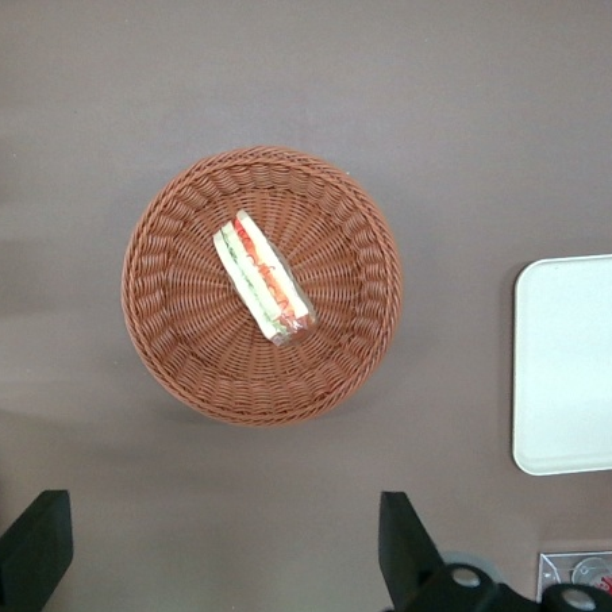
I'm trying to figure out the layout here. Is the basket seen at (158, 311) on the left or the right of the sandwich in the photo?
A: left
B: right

A

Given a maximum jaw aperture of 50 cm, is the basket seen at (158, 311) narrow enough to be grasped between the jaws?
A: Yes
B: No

A

